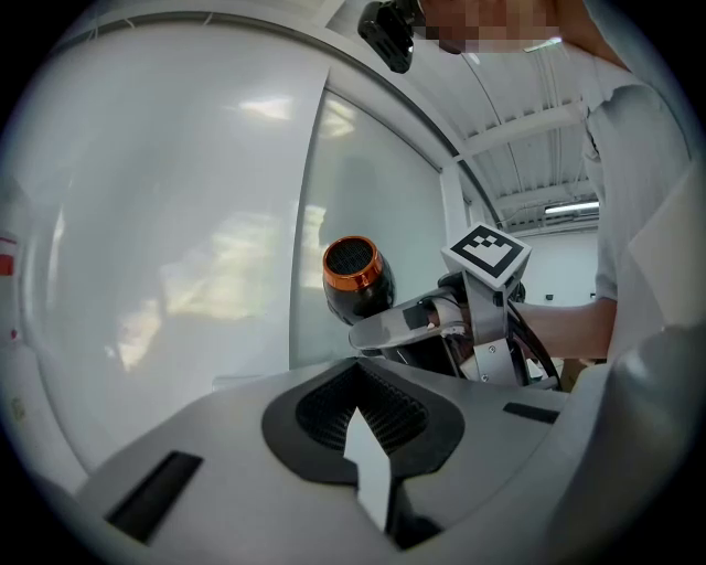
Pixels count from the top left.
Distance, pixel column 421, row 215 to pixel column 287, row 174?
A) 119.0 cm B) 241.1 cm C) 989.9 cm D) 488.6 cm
A
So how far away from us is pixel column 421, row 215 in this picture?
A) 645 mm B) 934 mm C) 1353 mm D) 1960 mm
C
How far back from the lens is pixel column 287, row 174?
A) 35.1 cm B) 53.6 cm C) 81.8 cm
B
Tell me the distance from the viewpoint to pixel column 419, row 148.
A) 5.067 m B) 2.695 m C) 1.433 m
C
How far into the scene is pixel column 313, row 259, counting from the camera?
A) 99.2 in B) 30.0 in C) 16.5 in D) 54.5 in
B
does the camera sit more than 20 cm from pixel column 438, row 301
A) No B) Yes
A
